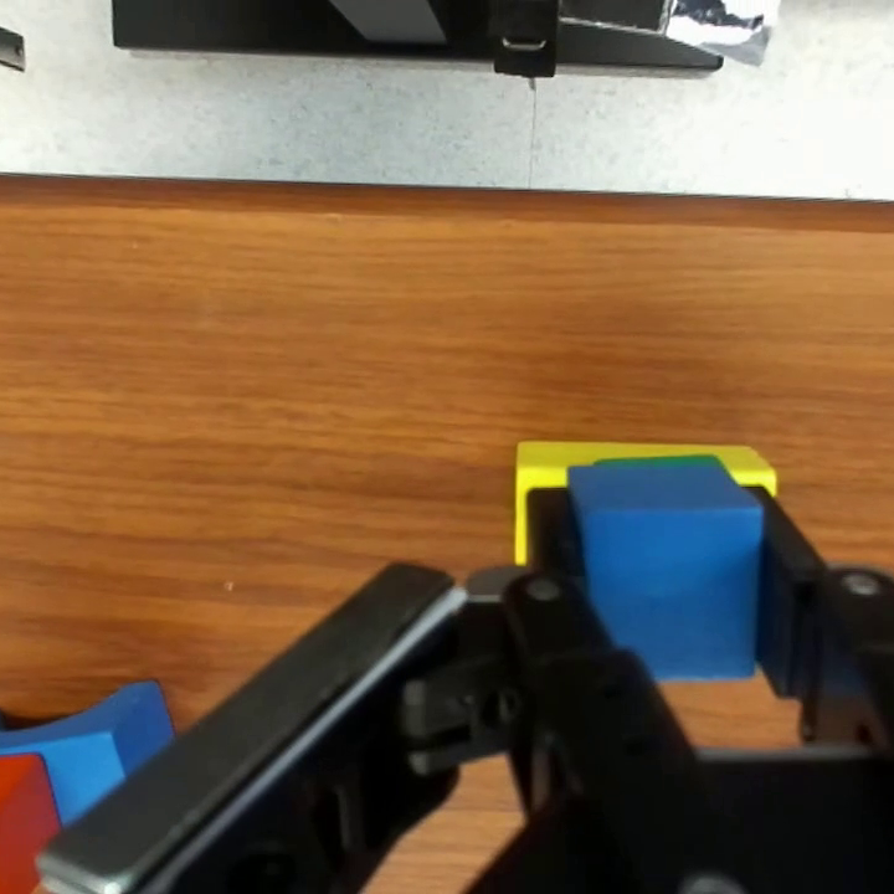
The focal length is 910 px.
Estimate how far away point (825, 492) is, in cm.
24.1
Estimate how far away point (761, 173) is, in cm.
94.1
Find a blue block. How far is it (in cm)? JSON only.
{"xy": [668, 517], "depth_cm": 14.6}
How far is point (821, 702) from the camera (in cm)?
12.5
